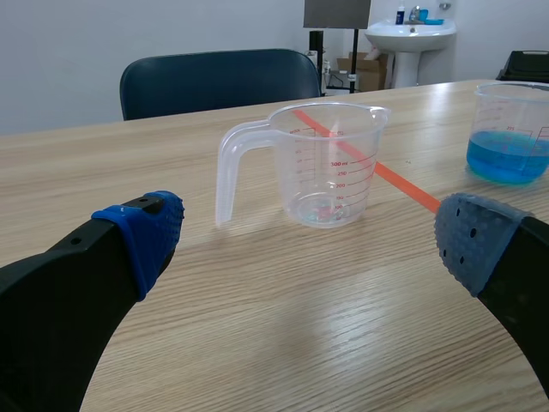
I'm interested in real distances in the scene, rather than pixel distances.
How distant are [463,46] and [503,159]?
2.24 m

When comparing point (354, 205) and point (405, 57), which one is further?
point (405, 57)

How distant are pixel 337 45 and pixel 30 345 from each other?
2191 millimetres

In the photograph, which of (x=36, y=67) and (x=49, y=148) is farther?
(x=36, y=67)

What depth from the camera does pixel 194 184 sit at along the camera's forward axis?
1.218 ft

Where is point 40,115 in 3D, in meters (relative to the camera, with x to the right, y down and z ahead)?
(-0.964, -0.394, 1.359)

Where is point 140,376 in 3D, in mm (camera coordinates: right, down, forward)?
(-74, 89, 180)

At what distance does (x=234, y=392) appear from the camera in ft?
0.56

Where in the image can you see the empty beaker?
(322, 162)

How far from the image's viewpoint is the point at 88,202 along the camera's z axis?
34.5cm

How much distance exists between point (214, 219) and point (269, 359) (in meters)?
0.15

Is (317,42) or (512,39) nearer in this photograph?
(317,42)

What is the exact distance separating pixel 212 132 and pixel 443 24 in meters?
2.22

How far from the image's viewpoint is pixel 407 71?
6.968 feet

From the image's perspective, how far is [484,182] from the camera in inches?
14.07

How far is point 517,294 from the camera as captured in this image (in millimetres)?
82

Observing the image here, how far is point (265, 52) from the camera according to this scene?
2.454 ft

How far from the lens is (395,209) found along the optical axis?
0.32 m
